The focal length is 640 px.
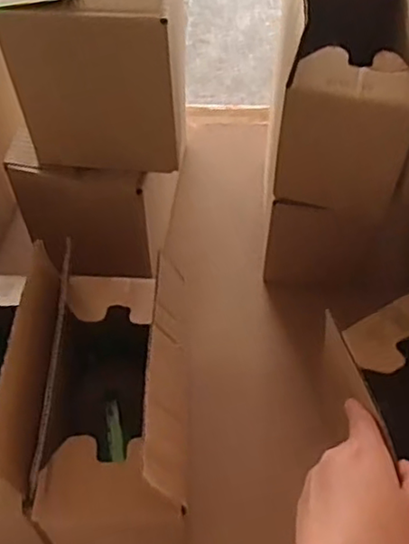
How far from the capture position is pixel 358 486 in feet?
1.167

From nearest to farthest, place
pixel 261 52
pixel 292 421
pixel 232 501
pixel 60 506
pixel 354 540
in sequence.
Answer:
pixel 354 540, pixel 60 506, pixel 232 501, pixel 292 421, pixel 261 52

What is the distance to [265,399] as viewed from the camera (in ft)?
2.078

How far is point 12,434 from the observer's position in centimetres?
42.5

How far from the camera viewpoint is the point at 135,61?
0.492m

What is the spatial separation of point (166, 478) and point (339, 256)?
30.5cm

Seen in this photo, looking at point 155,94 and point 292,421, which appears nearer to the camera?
point 155,94

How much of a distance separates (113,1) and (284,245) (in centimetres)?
28.8

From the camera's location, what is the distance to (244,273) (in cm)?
72.6

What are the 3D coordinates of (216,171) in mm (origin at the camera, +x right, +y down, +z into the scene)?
(15, -128, 812)

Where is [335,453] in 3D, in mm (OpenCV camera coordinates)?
(79, 109, 379)

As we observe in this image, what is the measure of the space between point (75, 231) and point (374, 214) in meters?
0.283

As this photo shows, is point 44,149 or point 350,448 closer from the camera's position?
point 350,448

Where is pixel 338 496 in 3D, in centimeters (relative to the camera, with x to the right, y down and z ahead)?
(7.6, 12.7, 35.8)

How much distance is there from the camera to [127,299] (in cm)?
52.7

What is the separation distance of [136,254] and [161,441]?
23.5 cm

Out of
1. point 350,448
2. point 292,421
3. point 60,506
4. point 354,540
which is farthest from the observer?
point 292,421

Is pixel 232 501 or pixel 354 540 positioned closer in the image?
pixel 354 540

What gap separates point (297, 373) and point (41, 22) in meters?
0.406

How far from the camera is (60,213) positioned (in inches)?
24.03

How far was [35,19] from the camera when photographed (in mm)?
465

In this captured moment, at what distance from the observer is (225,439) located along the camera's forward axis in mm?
598

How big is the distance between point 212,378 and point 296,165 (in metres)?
0.225
